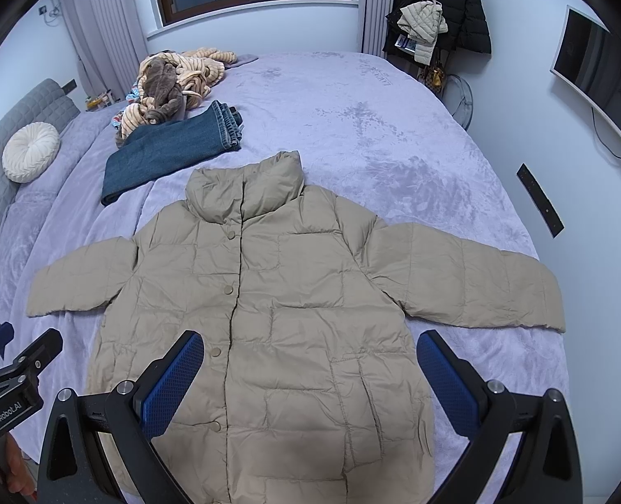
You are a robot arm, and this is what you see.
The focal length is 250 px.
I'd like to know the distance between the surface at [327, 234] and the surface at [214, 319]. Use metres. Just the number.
0.22
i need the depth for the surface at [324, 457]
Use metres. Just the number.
0.23
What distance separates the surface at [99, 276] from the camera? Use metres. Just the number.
0.37
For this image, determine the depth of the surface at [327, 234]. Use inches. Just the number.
16
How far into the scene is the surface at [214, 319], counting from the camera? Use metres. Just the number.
0.33
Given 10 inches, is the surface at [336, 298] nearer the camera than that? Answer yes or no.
no
